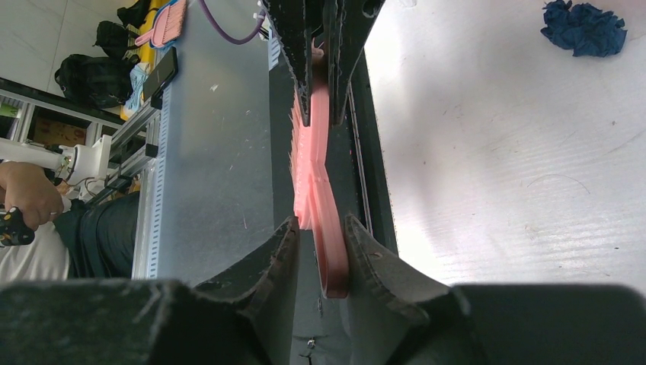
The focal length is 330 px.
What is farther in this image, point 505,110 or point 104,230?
point 104,230

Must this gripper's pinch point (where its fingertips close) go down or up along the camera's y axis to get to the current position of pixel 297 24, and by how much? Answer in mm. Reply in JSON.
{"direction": "up", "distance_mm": 85}

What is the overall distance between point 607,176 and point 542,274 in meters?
0.08

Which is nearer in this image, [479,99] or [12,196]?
[479,99]

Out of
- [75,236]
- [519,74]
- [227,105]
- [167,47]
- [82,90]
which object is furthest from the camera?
[82,90]

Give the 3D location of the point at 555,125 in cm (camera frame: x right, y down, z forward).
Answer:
(17.0, -4.4, 23.8)

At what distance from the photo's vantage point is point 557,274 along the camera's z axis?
0.722 feet

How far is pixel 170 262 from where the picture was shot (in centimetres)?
58.3

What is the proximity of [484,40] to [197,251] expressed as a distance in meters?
0.48

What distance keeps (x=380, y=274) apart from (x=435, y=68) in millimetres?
282

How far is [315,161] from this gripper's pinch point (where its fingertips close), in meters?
0.04

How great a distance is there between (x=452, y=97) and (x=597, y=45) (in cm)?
10.3

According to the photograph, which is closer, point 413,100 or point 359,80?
point 413,100

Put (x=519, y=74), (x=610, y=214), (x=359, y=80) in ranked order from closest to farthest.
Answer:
(x=610, y=214)
(x=519, y=74)
(x=359, y=80)

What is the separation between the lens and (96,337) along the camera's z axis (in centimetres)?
3.1

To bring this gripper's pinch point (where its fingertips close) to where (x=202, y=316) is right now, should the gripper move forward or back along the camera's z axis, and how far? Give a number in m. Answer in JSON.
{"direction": "back", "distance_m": 0.110}

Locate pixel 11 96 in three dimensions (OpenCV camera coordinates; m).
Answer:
(-1.933, -0.548, 2.018)

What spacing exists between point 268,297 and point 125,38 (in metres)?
2.91

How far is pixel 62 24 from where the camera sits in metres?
2.22

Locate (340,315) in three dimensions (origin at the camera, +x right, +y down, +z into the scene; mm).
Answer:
(17, 130, 327)

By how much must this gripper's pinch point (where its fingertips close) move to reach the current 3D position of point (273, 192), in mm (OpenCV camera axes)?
(-64, -9, 281)

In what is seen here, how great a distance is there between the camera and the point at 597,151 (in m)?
0.22

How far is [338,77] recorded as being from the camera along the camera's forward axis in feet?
0.53

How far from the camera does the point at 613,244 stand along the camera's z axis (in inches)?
8.06

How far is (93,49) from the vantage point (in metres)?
2.33

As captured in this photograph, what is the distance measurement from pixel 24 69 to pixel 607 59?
2834 millimetres

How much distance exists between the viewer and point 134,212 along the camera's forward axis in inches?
30.32
